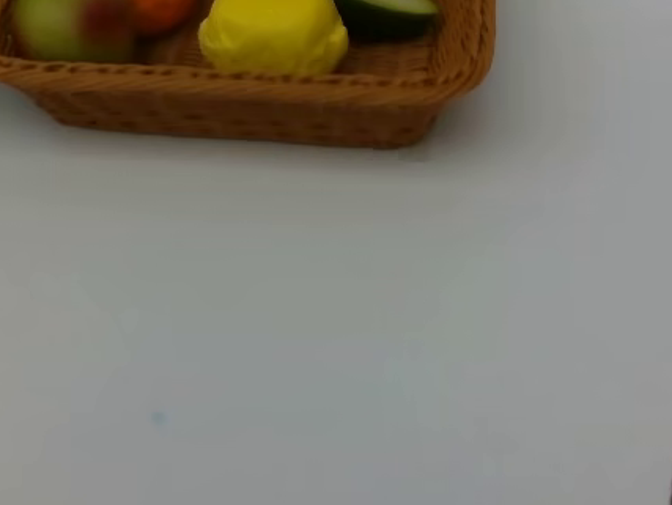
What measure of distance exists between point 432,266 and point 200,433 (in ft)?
0.490

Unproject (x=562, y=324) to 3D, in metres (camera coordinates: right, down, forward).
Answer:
(0.109, 0.035, 0.467)

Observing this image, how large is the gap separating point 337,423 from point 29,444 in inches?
5.51

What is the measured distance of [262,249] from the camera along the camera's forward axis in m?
0.505

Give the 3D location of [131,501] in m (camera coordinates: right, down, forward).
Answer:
(-0.088, 0.107, 0.405)

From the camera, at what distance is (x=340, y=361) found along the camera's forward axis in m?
0.454

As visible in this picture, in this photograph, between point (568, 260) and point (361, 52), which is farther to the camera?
point (361, 52)

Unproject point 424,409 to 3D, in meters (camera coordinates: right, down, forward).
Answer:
(0.040, 0.071, 0.435)

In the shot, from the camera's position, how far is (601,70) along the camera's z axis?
1.978 ft

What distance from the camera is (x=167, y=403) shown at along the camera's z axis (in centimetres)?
43.8

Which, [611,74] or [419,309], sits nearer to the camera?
[419,309]

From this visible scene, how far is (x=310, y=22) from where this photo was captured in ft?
1.749

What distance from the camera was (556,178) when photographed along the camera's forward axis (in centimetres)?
53.7

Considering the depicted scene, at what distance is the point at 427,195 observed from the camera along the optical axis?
53.1 centimetres

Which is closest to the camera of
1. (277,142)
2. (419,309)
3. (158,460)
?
(158,460)

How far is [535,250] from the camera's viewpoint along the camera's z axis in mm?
501

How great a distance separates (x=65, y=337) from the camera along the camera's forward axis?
1.527 feet

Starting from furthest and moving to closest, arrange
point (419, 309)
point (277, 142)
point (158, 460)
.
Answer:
1. point (277, 142)
2. point (419, 309)
3. point (158, 460)

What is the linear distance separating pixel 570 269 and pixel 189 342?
19.6cm

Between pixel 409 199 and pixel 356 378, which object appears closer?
pixel 356 378

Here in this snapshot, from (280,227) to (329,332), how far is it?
0.255 feet

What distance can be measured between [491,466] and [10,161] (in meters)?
0.330

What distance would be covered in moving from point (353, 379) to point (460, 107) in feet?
0.693
